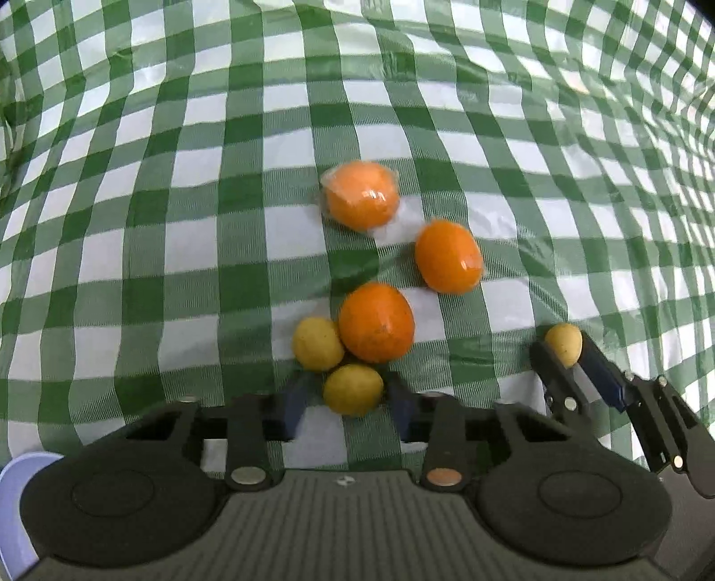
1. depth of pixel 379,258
Close to 18.2 cm.
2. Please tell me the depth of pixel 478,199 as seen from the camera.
I'd estimate 19.6 cm.
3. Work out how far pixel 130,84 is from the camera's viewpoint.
19.8 cm, roughly.
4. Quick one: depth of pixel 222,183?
It's roughly 18.3 cm from the lens.
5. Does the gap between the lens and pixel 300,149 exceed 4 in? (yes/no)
Yes.
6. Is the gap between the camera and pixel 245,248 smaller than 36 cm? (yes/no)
Yes.
